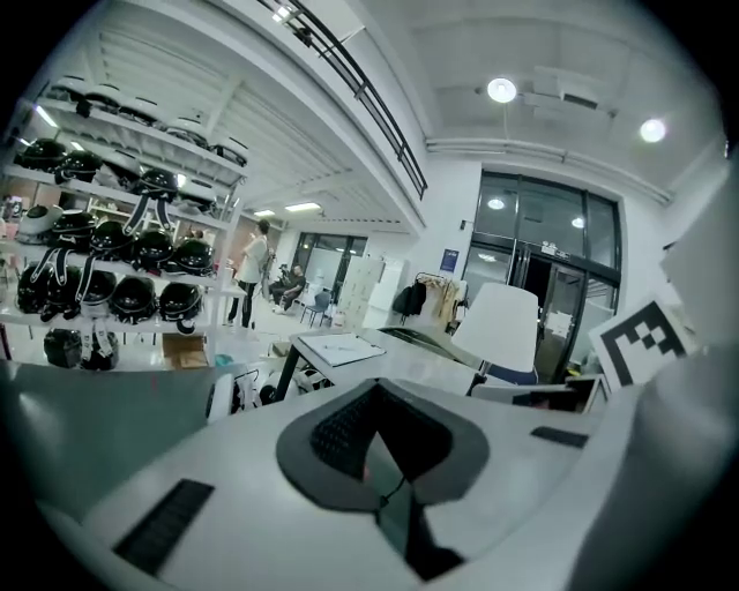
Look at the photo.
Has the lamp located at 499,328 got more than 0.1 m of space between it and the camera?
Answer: Yes.
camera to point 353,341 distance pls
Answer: About 0.79 m.
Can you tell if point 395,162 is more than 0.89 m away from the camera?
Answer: Yes.
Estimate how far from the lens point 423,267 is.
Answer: About 3.59 m.
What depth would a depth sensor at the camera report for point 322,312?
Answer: About 3.92 m.
